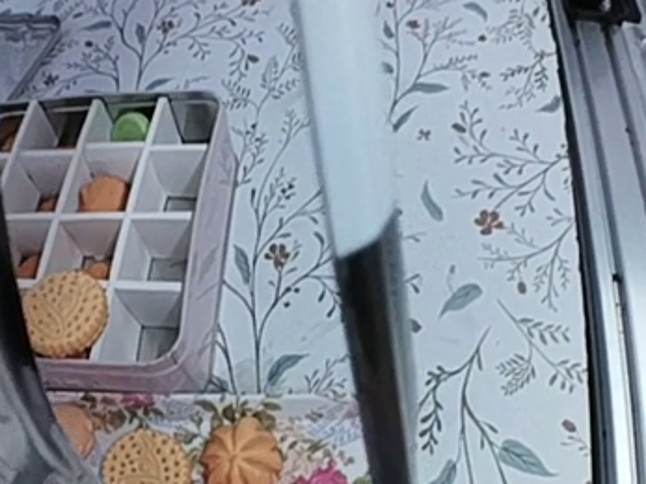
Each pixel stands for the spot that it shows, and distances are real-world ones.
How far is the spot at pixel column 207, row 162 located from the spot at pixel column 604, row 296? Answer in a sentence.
In the real scene, the spot at pixel column 207, row 162 and the spot at pixel column 604, row 296 are separated by 245 mm, point to point.
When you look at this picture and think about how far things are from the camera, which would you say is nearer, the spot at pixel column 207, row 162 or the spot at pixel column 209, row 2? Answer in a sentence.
Weighing the spot at pixel column 207, row 162 against the spot at pixel column 209, row 2 for camera distance, the nearer is the spot at pixel column 207, row 162.
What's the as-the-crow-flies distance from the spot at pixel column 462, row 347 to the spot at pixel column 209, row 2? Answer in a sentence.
The real-world distance between the spot at pixel column 462, row 347 and the spot at pixel column 209, row 2 is approximately 366 mm.
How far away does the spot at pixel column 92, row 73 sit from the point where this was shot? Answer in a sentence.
From the lens, the spot at pixel column 92, row 73 is about 483 mm away.
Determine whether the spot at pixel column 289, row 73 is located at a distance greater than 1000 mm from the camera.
No
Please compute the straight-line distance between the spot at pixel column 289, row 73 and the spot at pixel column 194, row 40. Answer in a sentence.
Measured point to point, the spot at pixel column 289, row 73 and the spot at pixel column 194, row 40 are 93 mm apart.
